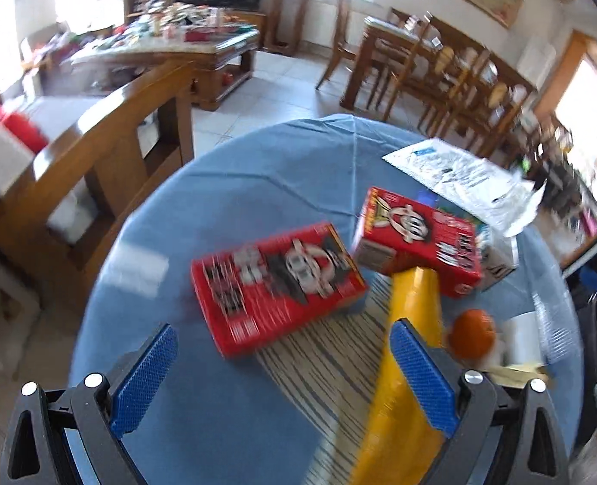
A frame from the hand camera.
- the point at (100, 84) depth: 1.477 m.
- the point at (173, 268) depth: 0.129 m.
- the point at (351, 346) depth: 0.132 m.
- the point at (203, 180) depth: 0.166 m.
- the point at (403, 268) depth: 0.138 m.
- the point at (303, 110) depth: 1.739 m.
